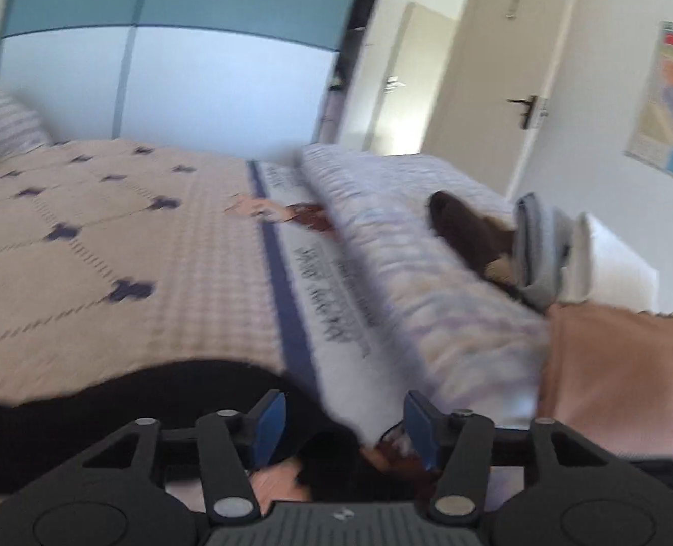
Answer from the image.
Prompt: Can you tell how far the surface at 144,473 is from the camera?
Response: 60 mm

Prompt: Is the pink garment seen at 653,378 nearer the camera than the rolled lilac quilt seen at 425,267, or is it the reverse?
Response: the pink garment

Prompt: What depth does the camera see the surface at 623,184 at?
Response: 1167 mm

